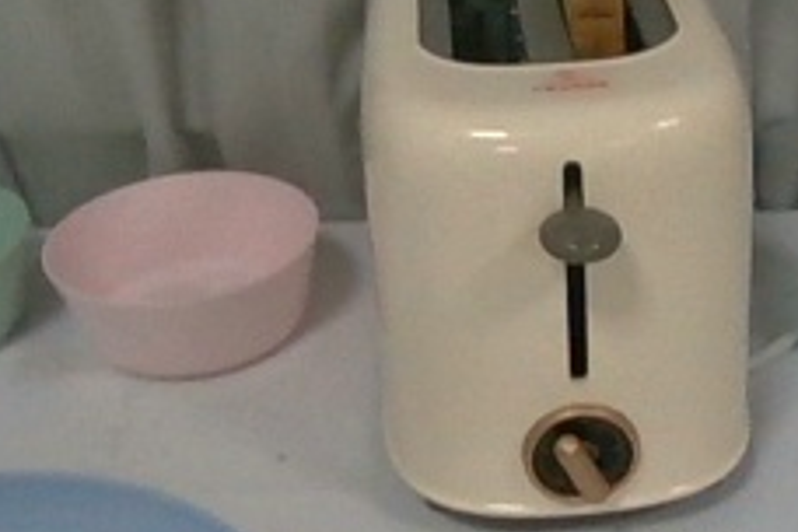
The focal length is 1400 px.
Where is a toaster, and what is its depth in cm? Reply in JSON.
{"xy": [554, 194], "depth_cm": 43.1}
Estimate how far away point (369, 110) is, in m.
0.462
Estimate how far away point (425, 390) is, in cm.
47.7
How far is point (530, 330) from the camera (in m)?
0.453
